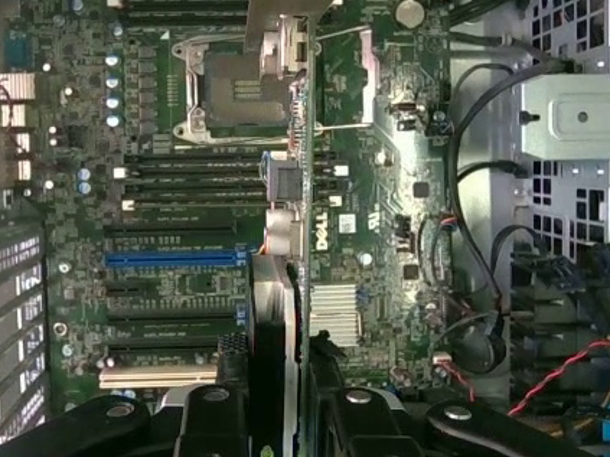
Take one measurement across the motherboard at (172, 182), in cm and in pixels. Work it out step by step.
Actual size ≈ 29.3 cm
Opposite edges: (16, 188), (441, 172)
Size in the image = √((441 - 16)² + (188 - 172)²) = 425 px
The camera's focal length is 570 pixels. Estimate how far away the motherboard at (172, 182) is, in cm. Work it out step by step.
Depth = focal length · actual size / size in the image = 570 · 29.3 / 425 = 39.3 cm
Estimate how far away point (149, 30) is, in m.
0.390
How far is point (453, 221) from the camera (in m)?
0.388
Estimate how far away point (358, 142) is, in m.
0.397
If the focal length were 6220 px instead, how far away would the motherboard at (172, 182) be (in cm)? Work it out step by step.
Depth = focal length · actual size / size in the image = 6220 · 29.3 / 425 = 428.8 cm
